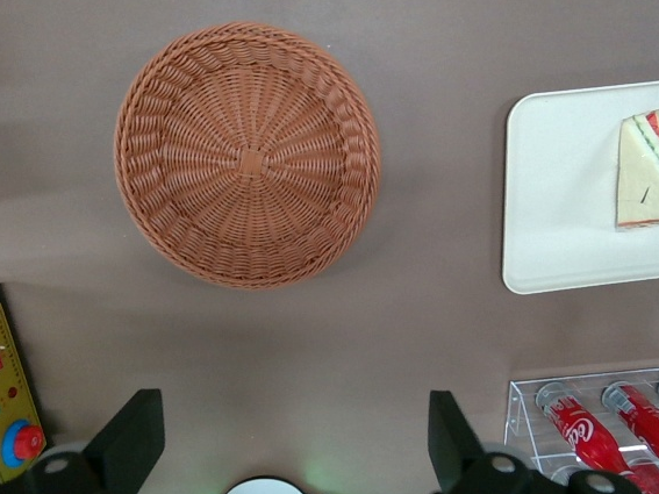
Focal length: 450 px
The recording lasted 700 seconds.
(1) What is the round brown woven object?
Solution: It is a wicker basket.
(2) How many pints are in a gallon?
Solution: Eight pints
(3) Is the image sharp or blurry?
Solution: Mostly sharp
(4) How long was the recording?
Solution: The recording lasted 700 seconds.
(5) What distance is the tray at (551, 199) from the camera at? Use a full sentence.
Solution: The tray at (551, 199) is at a depth of 59.0 cm.
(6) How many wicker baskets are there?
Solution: One
(7) Depth-wise, which is further back, the point at (181, 406) or the point at (135, 47)? Use a full sentence.
Solution: Comparing the point at (181, 406) with the point at (135, 47), the object at greater depth is the point at (181, 406).
(8) Check if the point at (222, 320) is closer to camera than the point at (448, 4).
Solution: no
(9) The point at (288, 88) and the point at (136, 415): which is further from the camera? Use a full sentence.
Solution: For the point at (288, 88) versus the point at (136, 415), the deeper object is the point at (288, 88).
